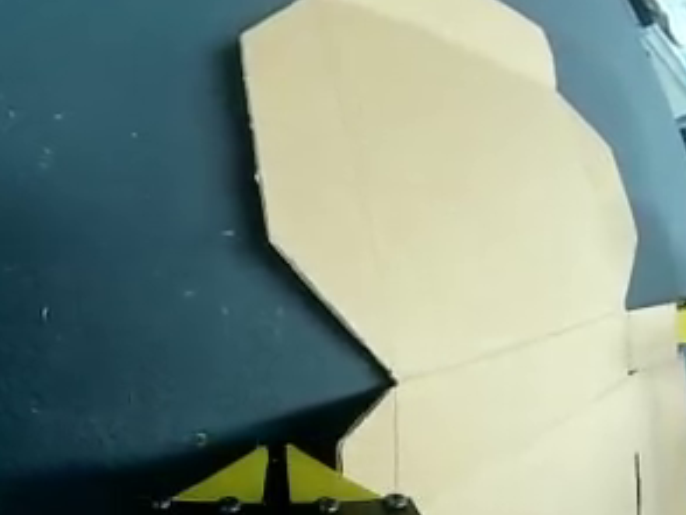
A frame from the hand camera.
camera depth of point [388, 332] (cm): 14
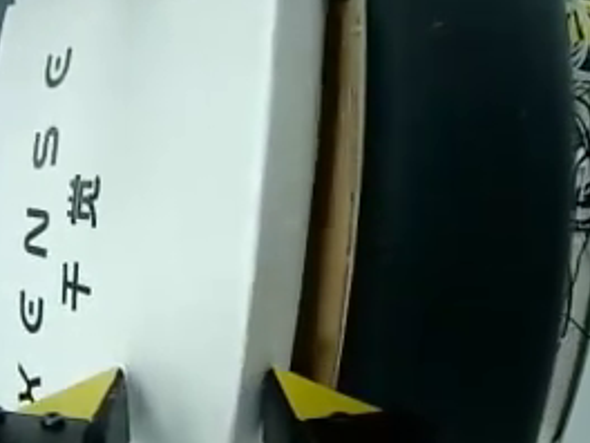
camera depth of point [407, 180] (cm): 16
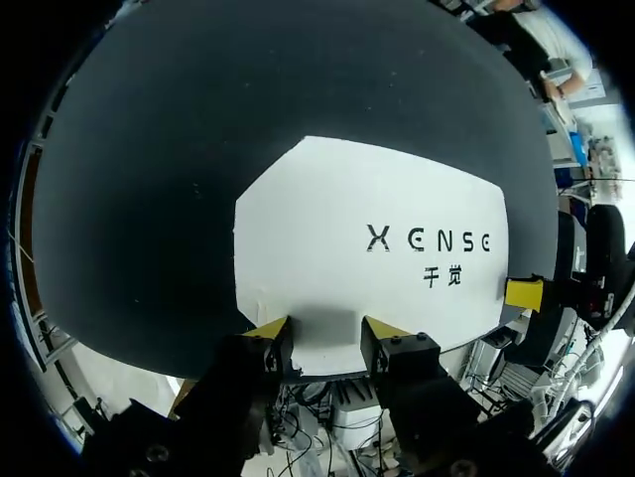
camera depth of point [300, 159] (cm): 15
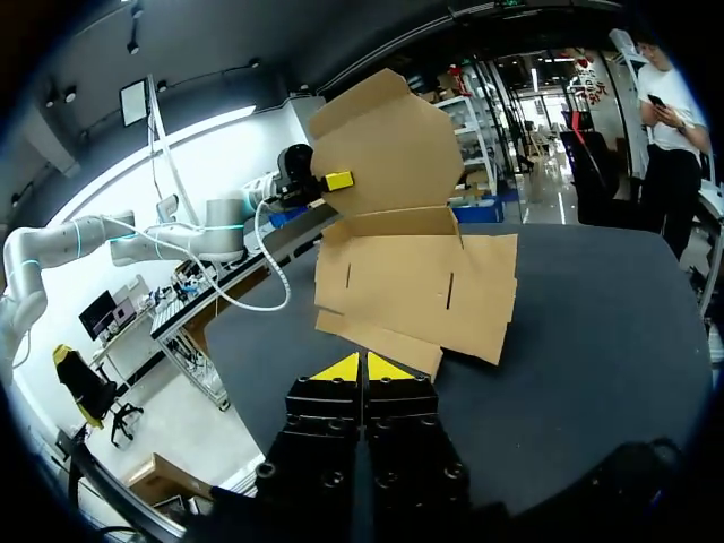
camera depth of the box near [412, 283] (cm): 31
